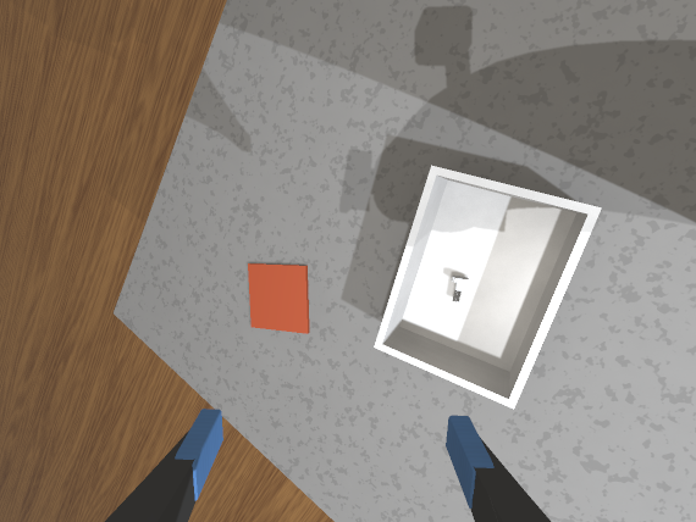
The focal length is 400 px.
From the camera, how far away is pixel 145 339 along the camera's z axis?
20.15 inches

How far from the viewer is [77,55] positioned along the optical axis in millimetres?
1345

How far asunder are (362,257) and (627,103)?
233mm

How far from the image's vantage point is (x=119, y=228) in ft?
4.484

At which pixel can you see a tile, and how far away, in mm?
(279, 296), 420 mm

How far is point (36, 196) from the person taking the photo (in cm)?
152.5

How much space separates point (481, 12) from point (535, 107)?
0.087 meters

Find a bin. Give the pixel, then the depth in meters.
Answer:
[497, 288], 0.337 meters

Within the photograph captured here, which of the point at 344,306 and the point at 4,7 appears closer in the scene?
the point at 344,306

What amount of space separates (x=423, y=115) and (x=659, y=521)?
0.375 metres

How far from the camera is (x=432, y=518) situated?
1.268 feet

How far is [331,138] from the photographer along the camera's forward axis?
381 mm

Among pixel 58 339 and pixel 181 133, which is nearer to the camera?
pixel 181 133

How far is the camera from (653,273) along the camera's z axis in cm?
29.8

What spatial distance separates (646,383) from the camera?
12.11 inches

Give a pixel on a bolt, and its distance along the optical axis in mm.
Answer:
(458,286), 339 mm

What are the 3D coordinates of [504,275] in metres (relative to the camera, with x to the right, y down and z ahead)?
(0.129, 0.012, 0.334)

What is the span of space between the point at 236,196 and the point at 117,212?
3.795ft

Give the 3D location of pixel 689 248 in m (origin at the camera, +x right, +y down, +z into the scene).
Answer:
(0.240, -0.009, 0.289)
